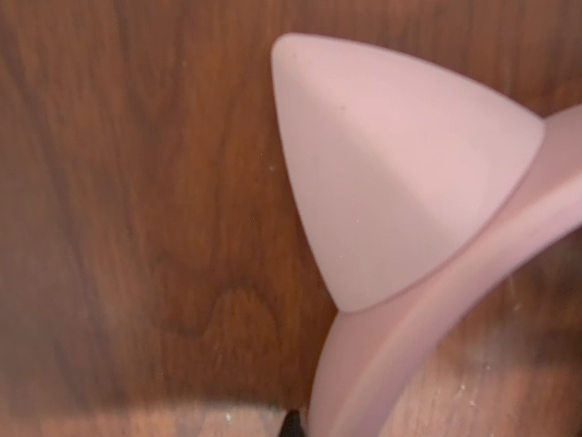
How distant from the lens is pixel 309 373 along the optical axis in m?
0.10

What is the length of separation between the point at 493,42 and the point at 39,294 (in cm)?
10.9

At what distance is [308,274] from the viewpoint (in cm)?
9.1

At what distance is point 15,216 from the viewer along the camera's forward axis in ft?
0.26

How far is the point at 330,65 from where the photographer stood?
66mm

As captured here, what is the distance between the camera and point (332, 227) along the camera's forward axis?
7.3cm

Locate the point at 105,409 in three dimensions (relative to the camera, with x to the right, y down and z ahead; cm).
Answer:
(-4.5, 4.4, 9.8)

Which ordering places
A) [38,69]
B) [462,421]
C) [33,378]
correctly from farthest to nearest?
1. [462,421]
2. [33,378]
3. [38,69]

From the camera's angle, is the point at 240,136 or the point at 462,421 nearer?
the point at 240,136

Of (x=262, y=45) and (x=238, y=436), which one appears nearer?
(x=262, y=45)

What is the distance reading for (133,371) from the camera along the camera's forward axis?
0.10 metres

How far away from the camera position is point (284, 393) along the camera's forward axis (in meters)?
0.10

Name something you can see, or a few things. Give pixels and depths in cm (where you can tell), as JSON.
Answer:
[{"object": "pink headband", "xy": [384, 328]}, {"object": "cat ear", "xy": [378, 167], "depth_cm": 6.3}]

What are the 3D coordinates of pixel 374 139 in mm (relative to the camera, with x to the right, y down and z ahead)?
(15, -13, 63)

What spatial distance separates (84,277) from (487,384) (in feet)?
0.37

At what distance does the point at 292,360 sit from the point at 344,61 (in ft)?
0.23

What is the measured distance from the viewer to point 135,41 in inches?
2.75

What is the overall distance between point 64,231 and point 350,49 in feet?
0.22
